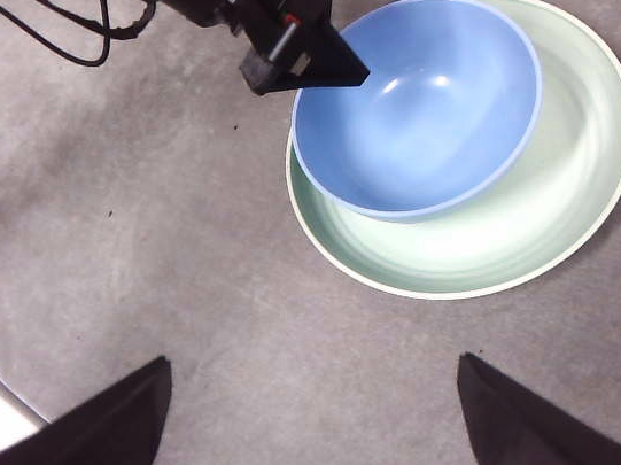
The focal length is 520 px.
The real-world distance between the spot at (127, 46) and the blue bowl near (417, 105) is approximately 27.8 centimeters.
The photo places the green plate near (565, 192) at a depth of 29.6 centimeters.
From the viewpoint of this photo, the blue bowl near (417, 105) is 34.9 centimeters away.
